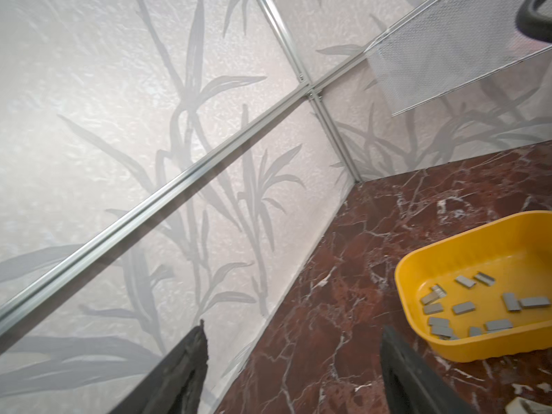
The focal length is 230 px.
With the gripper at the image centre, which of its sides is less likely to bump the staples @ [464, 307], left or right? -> Left
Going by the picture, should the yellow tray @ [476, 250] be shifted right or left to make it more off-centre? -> Right
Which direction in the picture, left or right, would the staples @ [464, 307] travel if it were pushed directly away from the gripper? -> Right
